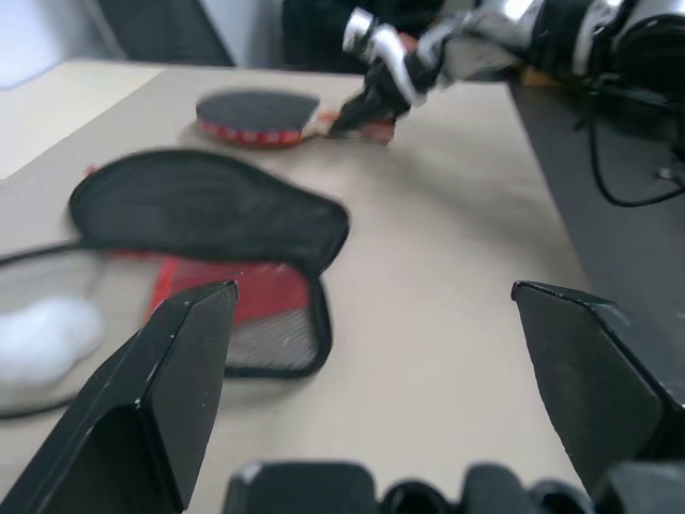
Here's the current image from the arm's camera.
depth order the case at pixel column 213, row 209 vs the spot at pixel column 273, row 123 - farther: the spot at pixel column 273, row 123
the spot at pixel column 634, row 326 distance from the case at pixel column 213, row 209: 0.365 m
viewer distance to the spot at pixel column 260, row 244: 0.350 m
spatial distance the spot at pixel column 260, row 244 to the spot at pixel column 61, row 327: 0.150 m
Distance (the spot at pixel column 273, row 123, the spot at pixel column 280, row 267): 0.264 m
